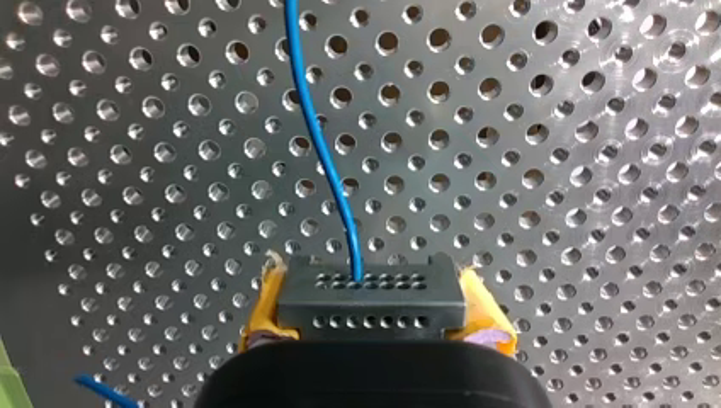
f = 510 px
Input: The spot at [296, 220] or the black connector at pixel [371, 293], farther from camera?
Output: From the camera's viewpoint, the farther of the spot at [296, 220] and the black connector at pixel [371, 293] is the spot at [296, 220].
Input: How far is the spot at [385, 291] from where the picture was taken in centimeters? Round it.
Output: Seen from the camera, the spot at [385, 291] lies at a depth of 11 cm.
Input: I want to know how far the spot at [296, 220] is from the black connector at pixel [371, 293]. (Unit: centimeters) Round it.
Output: The actual distance between the spot at [296, 220] and the black connector at pixel [371, 293] is close to 13 cm.
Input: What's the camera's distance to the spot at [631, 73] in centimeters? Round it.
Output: The estimated depth of the spot at [631, 73] from the camera is 20 cm.
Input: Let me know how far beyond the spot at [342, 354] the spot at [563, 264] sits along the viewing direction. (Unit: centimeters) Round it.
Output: From the viewpoint, the spot at [563, 264] is farther than the spot at [342, 354] by approximately 16 cm.
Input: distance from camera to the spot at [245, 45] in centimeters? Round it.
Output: The spot at [245, 45] has a depth from the camera of 20 cm.
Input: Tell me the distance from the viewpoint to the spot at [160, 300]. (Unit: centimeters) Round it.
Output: The spot at [160, 300] has a depth from the camera of 27 cm.
